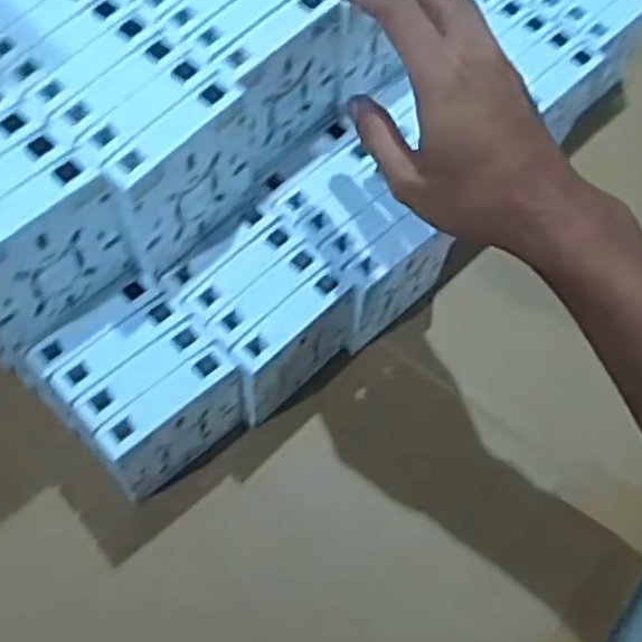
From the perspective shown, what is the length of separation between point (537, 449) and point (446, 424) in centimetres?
7.6

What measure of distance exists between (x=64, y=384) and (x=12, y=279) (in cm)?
6.8

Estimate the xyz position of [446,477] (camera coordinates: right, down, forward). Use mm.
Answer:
(78, 98, 477)

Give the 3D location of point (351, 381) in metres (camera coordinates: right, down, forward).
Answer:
(0.020, 0.042, 0.516)

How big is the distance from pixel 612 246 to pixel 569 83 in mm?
236

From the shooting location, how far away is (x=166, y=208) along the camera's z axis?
0.415 metres

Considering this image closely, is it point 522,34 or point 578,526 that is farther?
point 522,34

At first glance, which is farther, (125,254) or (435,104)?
(125,254)

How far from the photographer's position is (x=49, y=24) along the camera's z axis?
42.4 centimetres

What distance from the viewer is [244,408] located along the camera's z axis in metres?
0.477

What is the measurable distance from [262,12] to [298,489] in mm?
285

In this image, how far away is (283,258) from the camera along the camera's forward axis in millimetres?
465

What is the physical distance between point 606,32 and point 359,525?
38.5 centimetres

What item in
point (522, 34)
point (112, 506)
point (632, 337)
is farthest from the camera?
point (522, 34)

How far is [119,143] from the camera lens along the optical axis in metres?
0.388

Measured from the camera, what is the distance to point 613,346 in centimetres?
36.5

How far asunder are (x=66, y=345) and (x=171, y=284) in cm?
7.0

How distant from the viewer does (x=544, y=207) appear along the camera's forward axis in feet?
1.172

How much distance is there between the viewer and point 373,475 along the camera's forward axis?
1.594 feet

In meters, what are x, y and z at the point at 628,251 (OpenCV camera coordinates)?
(0.137, -0.031, 0.354)

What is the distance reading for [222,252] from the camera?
46.6 cm

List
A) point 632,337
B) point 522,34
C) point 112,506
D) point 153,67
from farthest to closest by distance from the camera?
point 522,34 > point 112,506 > point 153,67 > point 632,337

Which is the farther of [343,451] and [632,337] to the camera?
[343,451]
